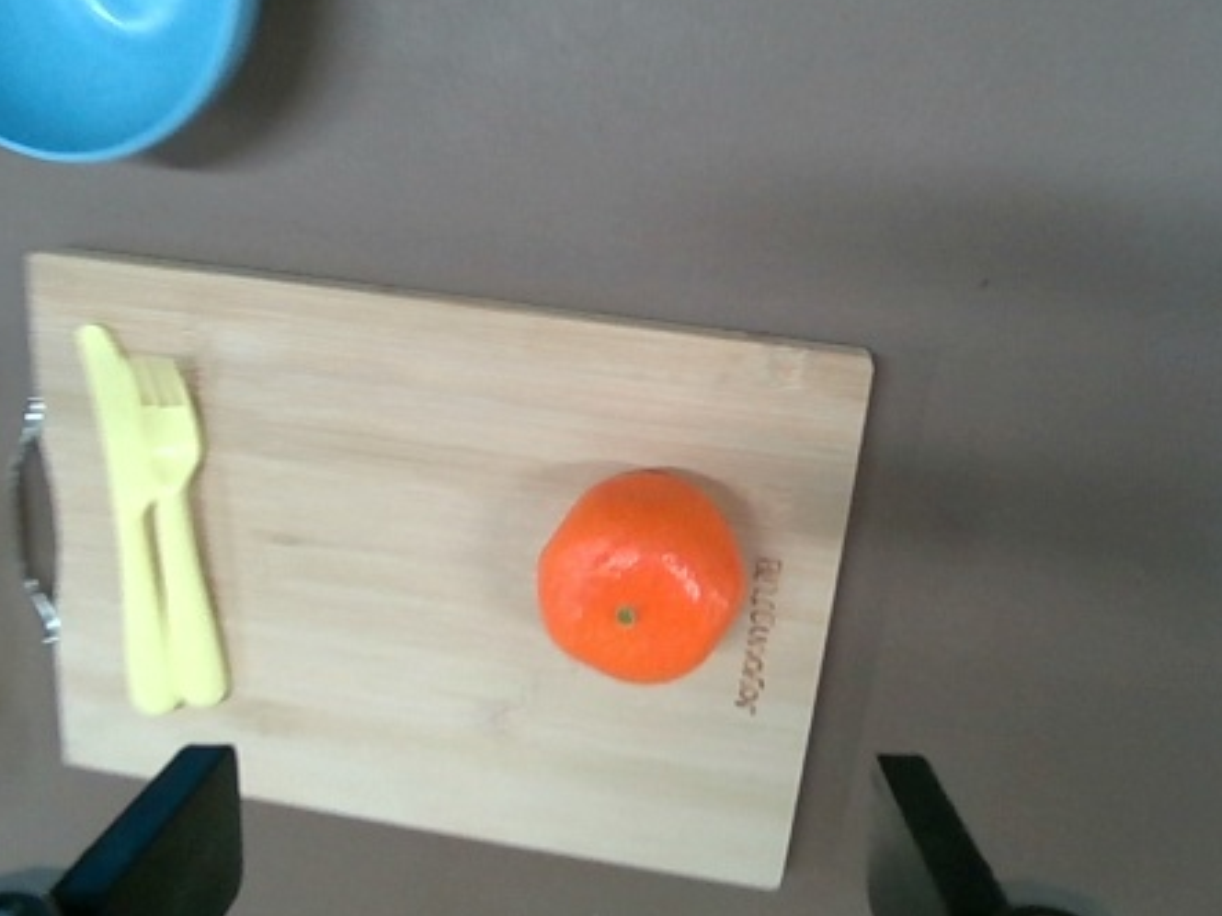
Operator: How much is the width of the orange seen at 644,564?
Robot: 68 mm
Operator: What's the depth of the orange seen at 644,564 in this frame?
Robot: 362 mm
